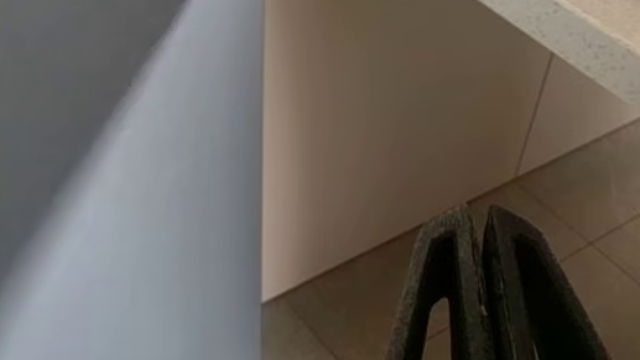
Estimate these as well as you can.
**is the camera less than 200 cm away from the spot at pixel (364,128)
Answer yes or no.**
Yes

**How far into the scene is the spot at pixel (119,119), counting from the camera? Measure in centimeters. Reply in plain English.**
The depth of the spot at pixel (119,119) is 82.0 cm.

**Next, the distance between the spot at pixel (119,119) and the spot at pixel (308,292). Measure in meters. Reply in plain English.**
The segment joining the spot at pixel (119,119) and the spot at pixel (308,292) has a length of 0.676 m.

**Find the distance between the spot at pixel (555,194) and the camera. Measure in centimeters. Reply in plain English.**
Relative to the camera, the spot at pixel (555,194) sits at a depth of 165.7 cm.

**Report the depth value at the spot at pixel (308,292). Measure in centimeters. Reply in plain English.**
The spot at pixel (308,292) is at a depth of 142.0 cm.

